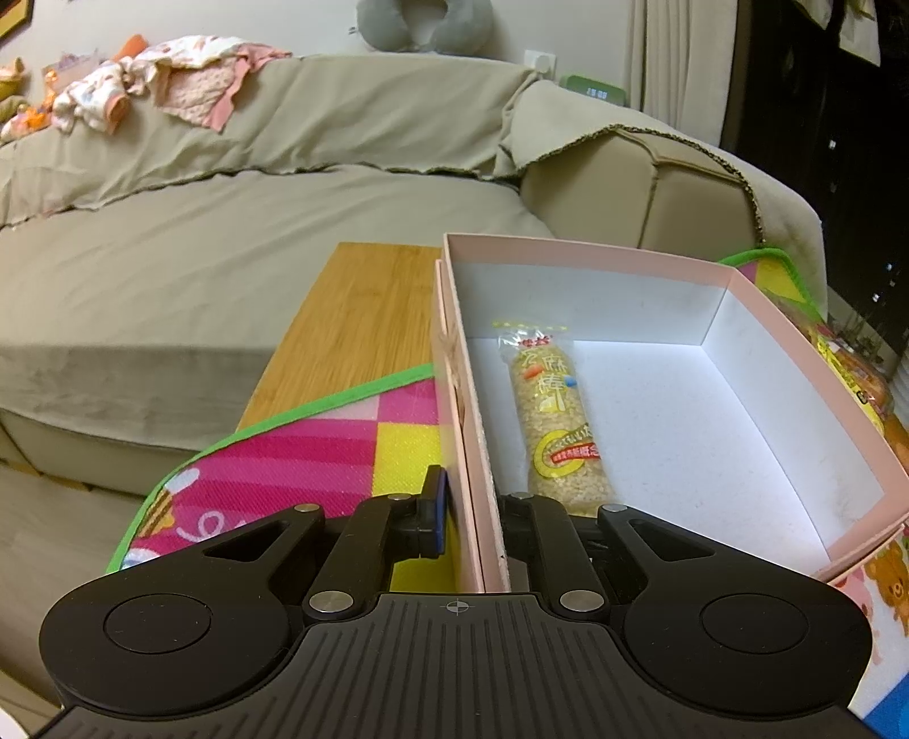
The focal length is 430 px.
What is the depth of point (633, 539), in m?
0.076
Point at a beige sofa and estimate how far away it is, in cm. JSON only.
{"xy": [228, 238], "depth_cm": 51.4}
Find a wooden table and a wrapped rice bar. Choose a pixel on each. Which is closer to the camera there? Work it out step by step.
Wooden table: at (364, 318), depth ≈ 28.1 cm
Wrapped rice bar: at (554, 421), depth ≈ 17.7 cm
Compare the depths: 17.7 < 28.1
Closer: wrapped rice bar
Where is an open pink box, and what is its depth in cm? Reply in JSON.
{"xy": [796, 352], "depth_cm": 17.4}
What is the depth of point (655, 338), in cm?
24.7
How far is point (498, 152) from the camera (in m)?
0.806
